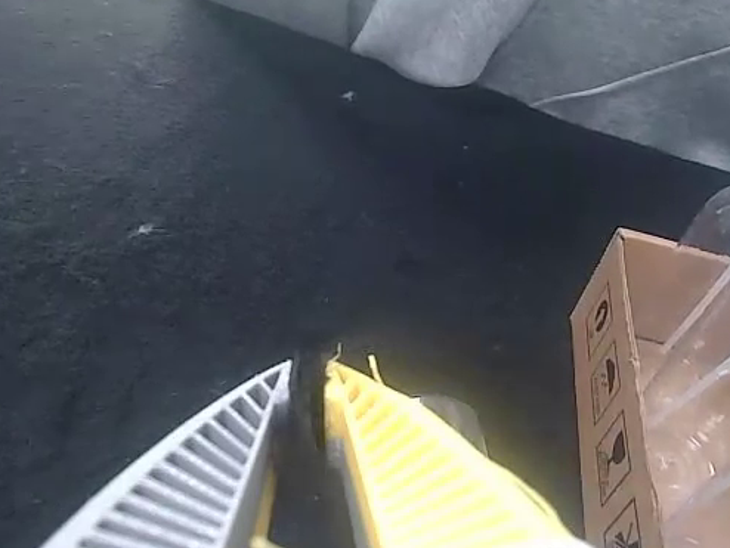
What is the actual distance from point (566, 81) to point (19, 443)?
0.36 m

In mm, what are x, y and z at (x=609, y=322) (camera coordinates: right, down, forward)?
(95, 19, 262)

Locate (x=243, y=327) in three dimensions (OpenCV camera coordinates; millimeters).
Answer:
(-49, 21, 270)

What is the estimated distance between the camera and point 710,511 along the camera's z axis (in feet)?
0.82

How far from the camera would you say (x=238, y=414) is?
11.7cm

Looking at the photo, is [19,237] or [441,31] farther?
[441,31]

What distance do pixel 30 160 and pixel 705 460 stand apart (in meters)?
0.32

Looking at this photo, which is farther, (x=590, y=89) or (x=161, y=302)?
(x=590, y=89)

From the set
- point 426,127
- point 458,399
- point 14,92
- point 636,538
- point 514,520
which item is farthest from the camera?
point 426,127

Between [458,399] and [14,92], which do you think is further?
[14,92]

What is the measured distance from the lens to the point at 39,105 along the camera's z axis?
1.127 ft

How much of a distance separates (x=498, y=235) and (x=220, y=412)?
0.820ft

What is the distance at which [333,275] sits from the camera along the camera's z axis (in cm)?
30.0

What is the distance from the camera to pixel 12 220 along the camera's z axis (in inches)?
11.25

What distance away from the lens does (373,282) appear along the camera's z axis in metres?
0.30

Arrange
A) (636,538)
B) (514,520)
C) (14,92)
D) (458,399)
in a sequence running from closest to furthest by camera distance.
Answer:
1. (514,520)
2. (636,538)
3. (458,399)
4. (14,92)

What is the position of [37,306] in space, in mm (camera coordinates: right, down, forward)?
(-125, 12, 258)

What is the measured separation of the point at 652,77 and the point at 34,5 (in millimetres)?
376

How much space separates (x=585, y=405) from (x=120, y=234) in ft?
0.68

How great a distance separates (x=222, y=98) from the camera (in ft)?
1.25

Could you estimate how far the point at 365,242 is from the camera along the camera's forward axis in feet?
1.05

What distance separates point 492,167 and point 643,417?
205mm

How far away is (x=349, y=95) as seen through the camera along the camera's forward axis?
411 mm
